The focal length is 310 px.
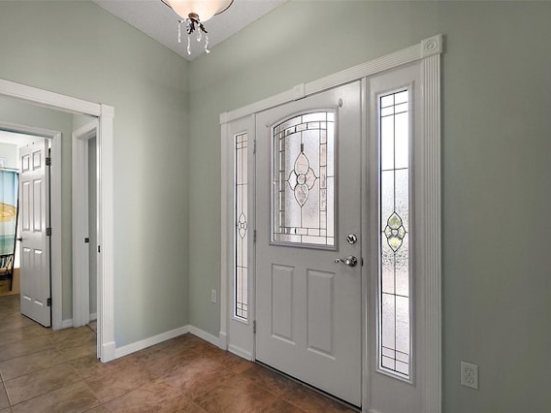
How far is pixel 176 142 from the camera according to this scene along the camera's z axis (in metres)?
3.28

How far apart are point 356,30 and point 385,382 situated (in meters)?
2.26

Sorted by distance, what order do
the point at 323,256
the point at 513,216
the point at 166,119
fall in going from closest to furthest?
the point at 513,216 < the point at 323,256 < the point at 166,119

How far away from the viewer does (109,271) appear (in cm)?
278

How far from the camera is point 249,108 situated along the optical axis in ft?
8.92

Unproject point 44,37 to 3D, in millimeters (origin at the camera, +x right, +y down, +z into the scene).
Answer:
(-1795, -1313, 2418)

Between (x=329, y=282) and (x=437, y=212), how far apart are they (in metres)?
0.86

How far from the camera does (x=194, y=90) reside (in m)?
3.33

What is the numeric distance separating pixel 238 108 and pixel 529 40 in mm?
2073

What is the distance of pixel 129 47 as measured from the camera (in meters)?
2.92

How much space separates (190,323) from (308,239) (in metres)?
1.88

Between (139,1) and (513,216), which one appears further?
(139,1)

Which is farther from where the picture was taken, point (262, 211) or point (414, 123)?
point (262, 211)

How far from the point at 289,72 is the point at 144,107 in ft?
4.96

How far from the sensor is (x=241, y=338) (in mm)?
2814

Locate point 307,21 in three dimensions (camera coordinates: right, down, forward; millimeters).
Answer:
(244, -1386, 2331)

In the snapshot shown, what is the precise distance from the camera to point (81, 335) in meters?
3.31

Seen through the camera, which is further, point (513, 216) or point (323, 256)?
point (323, 256)

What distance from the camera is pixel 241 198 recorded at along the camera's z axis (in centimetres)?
287

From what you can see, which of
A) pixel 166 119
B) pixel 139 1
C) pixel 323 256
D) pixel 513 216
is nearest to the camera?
pixel 513 216

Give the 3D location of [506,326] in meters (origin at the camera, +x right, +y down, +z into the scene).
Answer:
(1.15, 0.59, 1.54)

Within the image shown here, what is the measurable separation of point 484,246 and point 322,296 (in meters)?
1.06

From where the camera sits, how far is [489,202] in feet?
5.20
